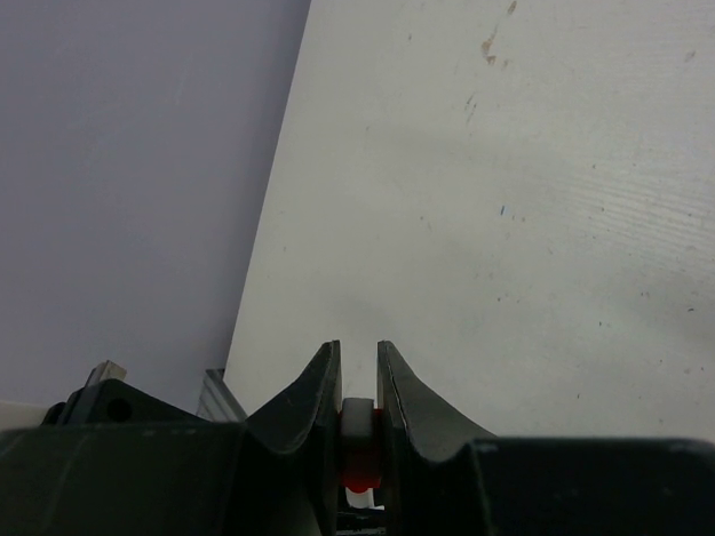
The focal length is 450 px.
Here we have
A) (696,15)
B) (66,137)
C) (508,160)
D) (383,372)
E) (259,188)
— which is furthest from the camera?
(259,188)

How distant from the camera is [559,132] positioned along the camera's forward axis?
29.3 centimetres

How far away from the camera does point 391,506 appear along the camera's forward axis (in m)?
0.083

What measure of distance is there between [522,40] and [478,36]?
0.139 feet

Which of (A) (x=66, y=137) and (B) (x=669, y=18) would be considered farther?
(A) (x=66, y=137)

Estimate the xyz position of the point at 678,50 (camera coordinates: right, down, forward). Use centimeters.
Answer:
(17.7, -12.0, 24.4)

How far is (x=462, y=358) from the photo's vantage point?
0.339m

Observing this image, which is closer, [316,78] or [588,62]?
[588,62]

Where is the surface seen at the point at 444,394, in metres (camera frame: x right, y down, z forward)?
(0.068, 0.099, 0.349)

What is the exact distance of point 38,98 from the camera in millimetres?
466

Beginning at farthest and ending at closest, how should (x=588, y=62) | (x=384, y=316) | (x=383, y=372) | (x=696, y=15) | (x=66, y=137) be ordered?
(x=66, y=137) → (x=384, y=316) → (x=588, y=62) → (x=696, y=15) → (x=383, y=372)

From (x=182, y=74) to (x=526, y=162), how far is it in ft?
1.389

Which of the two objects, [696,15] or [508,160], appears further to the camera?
[508,160]

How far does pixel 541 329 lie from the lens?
29.3 centimetres

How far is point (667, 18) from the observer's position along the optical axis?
250 millimetres

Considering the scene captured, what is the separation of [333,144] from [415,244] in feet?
0.561

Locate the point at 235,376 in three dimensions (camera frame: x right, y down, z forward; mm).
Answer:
(-171, 152, 627)

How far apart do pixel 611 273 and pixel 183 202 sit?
501 mm

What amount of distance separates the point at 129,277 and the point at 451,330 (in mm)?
431

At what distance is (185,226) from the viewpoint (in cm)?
59.5

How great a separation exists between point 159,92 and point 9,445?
0.577 m

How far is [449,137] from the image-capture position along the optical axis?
0.366 m

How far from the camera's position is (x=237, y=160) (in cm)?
60.5
